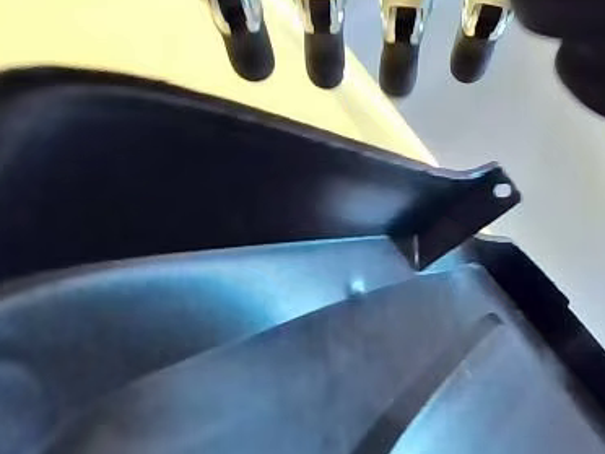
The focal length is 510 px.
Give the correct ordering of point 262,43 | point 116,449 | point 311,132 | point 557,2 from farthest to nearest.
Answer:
point 262,43
point 311,132
point 116,449
point 557,2

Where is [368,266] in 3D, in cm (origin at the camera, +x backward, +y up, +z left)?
(-13.1, -1.0, -1.7)

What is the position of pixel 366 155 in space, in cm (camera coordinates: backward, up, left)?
(-11.1, 1.6, -1.4)

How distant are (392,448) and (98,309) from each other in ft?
0.20

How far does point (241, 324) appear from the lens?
0.10 metres

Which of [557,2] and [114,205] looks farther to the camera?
[114,205]

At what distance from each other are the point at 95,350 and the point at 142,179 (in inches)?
1.00

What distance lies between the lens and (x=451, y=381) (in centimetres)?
12.5

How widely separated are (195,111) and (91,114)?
0.046ft

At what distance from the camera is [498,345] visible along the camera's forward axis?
0.15m

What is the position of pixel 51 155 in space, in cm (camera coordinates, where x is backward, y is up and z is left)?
(-7.1, 0.9, 3.2)

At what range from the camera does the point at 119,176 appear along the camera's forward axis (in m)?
0.08

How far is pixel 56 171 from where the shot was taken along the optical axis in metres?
0.07

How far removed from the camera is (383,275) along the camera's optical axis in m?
0.13

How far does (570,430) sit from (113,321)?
13.6cm

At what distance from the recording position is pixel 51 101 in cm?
6.7

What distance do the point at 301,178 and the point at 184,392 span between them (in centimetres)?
4.5

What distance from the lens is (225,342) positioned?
90mm

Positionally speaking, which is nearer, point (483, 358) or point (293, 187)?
point (293, 187)

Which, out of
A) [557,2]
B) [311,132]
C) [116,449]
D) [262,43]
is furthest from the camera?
[262,43]

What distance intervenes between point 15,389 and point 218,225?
0.134 ft

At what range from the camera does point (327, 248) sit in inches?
4.92

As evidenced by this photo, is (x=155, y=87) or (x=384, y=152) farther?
(x=384, y=152)
